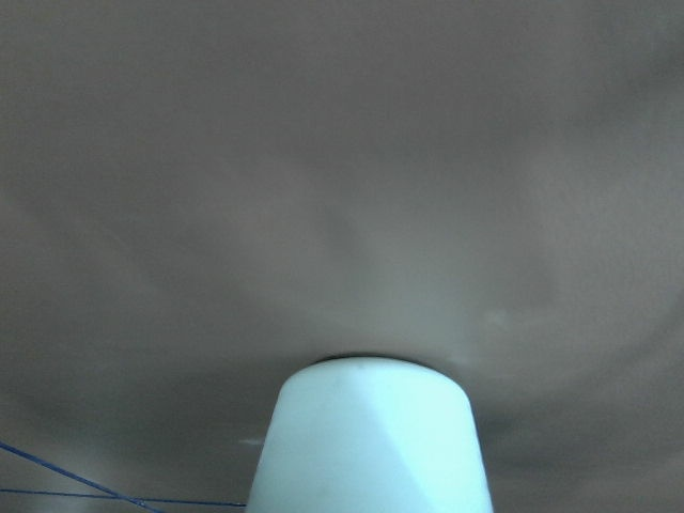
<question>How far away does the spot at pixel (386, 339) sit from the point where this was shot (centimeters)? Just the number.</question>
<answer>12.6</answer>
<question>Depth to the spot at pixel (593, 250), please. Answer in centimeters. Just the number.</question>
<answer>9.2</answer>
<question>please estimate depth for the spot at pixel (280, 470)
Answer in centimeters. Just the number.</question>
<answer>11.2</answer>
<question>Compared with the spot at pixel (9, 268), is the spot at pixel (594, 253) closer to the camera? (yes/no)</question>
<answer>Yes.</answer>
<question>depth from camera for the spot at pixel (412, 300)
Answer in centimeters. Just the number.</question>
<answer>11.1</answer>
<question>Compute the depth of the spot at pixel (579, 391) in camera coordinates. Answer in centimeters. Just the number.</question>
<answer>14.3</answer>
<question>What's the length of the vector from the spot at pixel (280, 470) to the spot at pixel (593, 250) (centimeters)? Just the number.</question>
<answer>8.0</answer>
